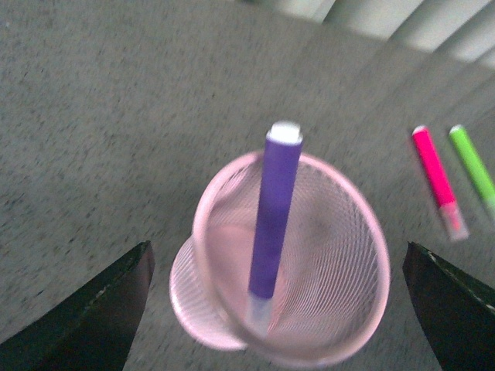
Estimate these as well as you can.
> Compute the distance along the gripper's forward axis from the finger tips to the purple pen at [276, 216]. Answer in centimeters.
Roughly 3.3 cm.
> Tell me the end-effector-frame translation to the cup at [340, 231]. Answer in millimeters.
38 mm right, 26 mm down, 46 mm forward.
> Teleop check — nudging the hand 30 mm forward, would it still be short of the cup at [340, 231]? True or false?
True.
